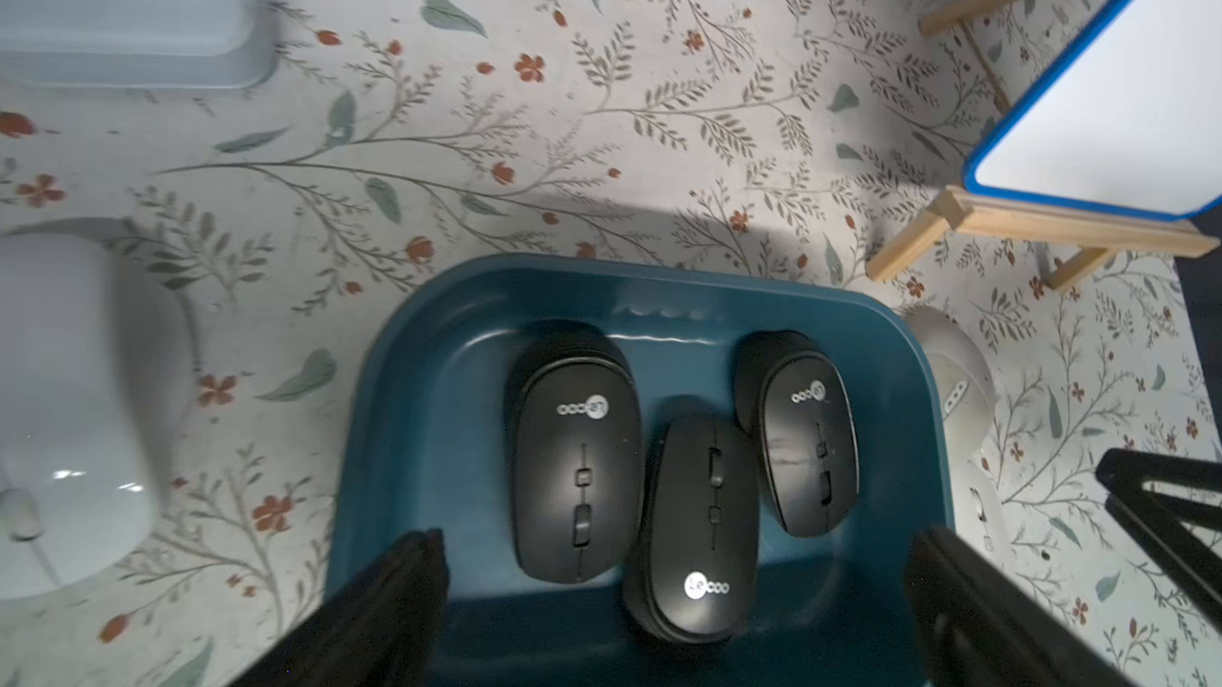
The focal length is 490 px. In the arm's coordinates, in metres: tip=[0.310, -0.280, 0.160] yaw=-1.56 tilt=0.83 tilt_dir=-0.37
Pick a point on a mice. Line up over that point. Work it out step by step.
Mice: at (576, 468)
Going straight down, the gripper lands at: (560, 488)
Gap right in the picture ≈ 0.006 m
Gap up in the picture ≈ 0.008 m
Picture right, in the arm's axes = (cos(yaw), sin(yaw)) = (cos(-1.56), sin(-1.56)) = (0.011, -1.000)
Picture up, in the arm's axes = (-sin(yaw), cos(yaw)) = (1.000, 0.011)
Move = gap right × picture right + gap up × picture up = 0.006 × (0.011, -1.000) + 0.008 × (1.000, 0.011) = (0.008, -0.006) m
New position = tip + move = (0.310, -0.280) + (0.008, -0.006) = (0.318, -0.286) m
Length of the move = √(0.008² + (-0.006)²) = 0.010 m
Lined up before moving (within 0.02 m)? 0.010 < 0.02, so yes
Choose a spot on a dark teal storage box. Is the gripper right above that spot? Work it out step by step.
Dark teal storage box: at (394, 369)
Going straight down, the gripper lands at: (560, 488)
Gap right in the picture ≈ -0.064 m
Gap up in the picture ≈ 0.041 m
Picture right, in the arm's axes = (cos(yaw), sin(yaw)) = (cos(-1.56), sin(-1.56)) = (0.011, -1.000)
Picture up, in the arm's axes = (-sin(yaw), cos(yaw)) = (1.000, 0.011)
Move = gap right × picture right + gap up × picture up = -0.064 × (0.011, -1.000) + 0.041 × (1.000, 0.011) = (0.040, 0.064) m
New position = tip + move = (0.310, -0.280) + (0.040, 0.064) = (0.350, -0.216) m
Length of the move = √(0.040² + 0.064²) = 0.075 m
Lined up (within 0.02 m)? 0.075 ≥ 0.02, so no
